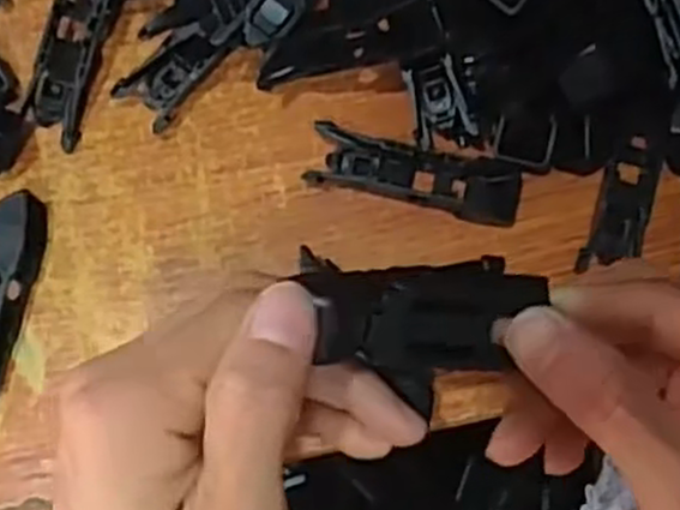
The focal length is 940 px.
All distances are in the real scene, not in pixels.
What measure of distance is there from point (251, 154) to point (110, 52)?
0.06 meters

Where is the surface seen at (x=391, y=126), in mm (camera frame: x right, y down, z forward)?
(17, -43, 316)

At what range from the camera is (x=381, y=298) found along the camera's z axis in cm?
21.7

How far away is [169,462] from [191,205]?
0.13 metres

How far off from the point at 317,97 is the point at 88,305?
0.336 ft

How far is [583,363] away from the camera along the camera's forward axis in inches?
8.39

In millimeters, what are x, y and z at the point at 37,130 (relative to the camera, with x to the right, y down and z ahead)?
(-100, -41, 317)

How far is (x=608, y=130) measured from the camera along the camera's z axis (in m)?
0.31

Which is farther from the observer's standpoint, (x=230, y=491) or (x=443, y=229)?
(x=443, y=229)

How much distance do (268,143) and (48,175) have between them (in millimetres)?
73

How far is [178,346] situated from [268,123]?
0.427 ft

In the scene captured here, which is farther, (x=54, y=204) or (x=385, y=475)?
(x=385, y=475)

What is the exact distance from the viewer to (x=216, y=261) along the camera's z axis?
308mm

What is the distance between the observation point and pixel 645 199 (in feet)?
1.01

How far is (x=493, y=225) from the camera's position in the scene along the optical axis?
1.015ft

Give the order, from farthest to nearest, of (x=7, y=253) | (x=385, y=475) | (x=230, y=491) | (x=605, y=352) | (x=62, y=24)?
(x=385, y=475) > (x=62, y=24) > (x=7, y=253) > (x=605, y=352) > (x=230, y=491)

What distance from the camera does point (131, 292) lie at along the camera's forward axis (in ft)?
1.01

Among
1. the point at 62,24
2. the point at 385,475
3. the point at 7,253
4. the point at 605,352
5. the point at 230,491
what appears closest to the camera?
the point at 230,491

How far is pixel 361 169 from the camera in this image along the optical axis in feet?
1.02

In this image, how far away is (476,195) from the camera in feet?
1.01

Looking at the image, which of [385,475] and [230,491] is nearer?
[230,491]

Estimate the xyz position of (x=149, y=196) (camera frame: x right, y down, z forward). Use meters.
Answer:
(-0.063, -0.019, 0.313)

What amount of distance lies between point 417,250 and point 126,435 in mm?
144
